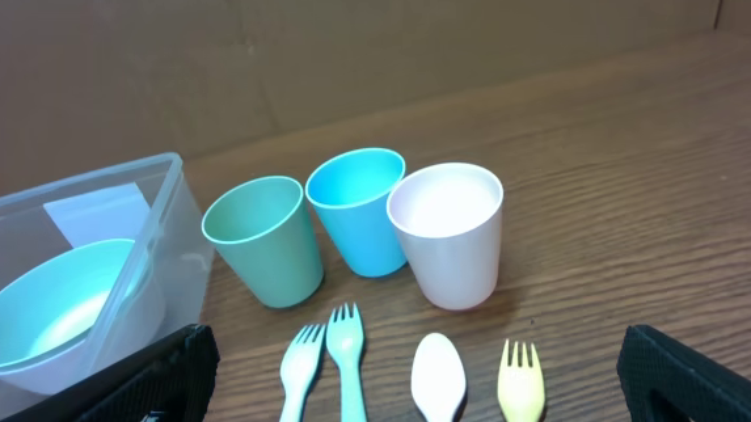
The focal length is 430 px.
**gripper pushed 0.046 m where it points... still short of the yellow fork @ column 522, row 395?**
Yes

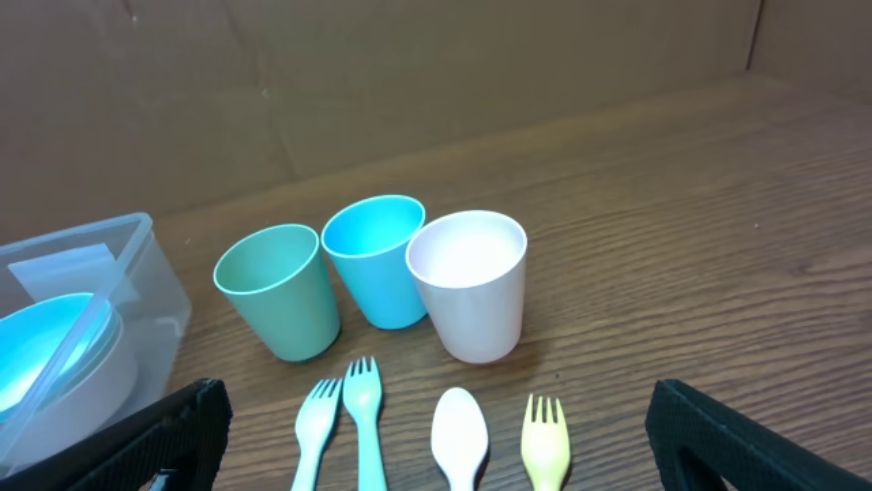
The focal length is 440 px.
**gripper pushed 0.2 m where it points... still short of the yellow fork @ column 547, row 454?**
No

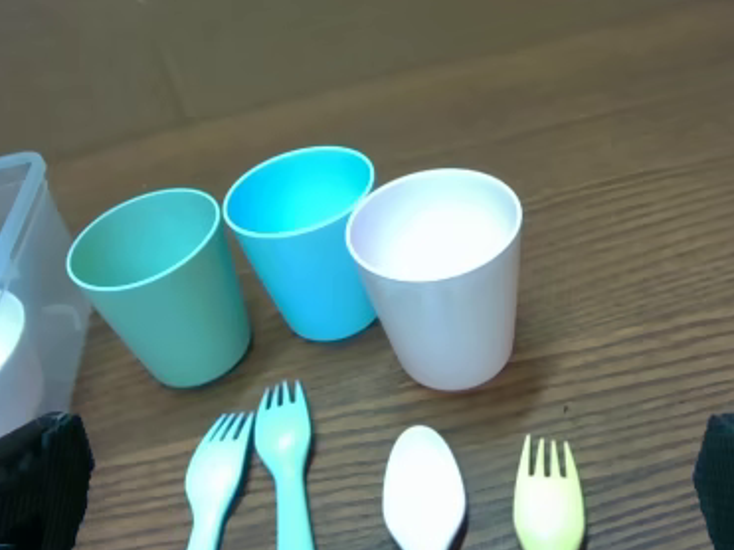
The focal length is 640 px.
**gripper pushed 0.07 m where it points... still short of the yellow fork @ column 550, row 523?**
Yes

